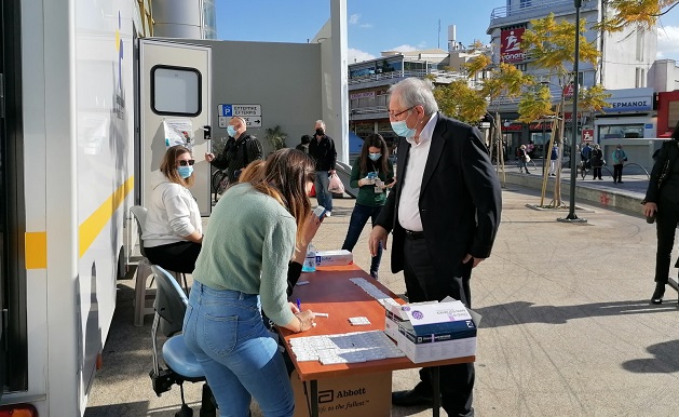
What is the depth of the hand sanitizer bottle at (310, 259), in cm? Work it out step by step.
Opposite edges: (311, 242), (307, 272)
Actual size ≈ 21.1 cm
Size in the image = sqrt((311 - 307)^2 + (272 - 242)^2) = 30 px
Focal length ≈ 580 px
Depth = focal length * actual size / size in the image = 580 * 21.1 / 30 = 407.9 cm
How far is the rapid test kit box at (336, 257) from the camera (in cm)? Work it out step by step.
Opposite edges: (315, 258), (353, 256)
Actual size ≈ 27.0 cm
Size in the image = sqrt((353 - 315)^2 + (258 - 256)^2) = 38 px
Depth = focal length * actual size / size in the image = 580 * 27.0 / 38 = 412.1 cm
